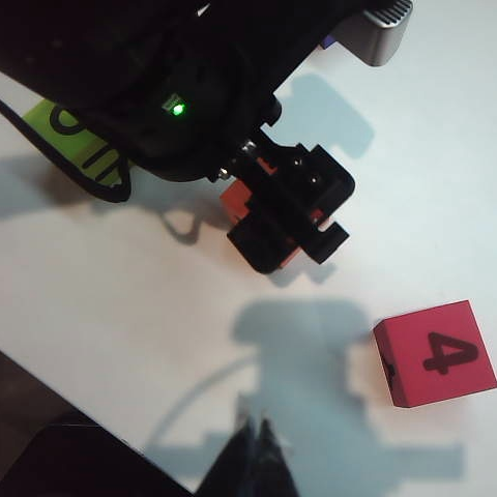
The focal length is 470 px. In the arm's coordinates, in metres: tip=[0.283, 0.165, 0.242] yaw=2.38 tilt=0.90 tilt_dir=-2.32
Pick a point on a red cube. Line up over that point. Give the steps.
Red cube: pixel (433, 352)
Spot straight below the gripper: (294, 421)
Gap right in the image ≈ 0.079 m
Gap up in the image ≈ 0.038 m
Image right, in the arm's axes = (cos(yaw), sin(yaw)) = (cos(2.38), sin(2.38)) = (-0.724, 0.690)
Image up, in the arm's axes = (-sin(yaw), cos(yaw)) = (-0.690, -0.724)
Move = gap right × image right + gap up × image up = 0.079 × (-0.724, 0.690) + 0.038 × (-0.690, -0.724) = (-0.083, 0.027) m
Goal = tip + move = (0.283, 0.165) + (-0.083, 0.027) = (0.200, 0.192) m
Length of the move = √((-0.083)² + 0.027²) = 0.087 m
Lined up before moving (within 0.02 m)? 0.087 ≥ 0.02, so no
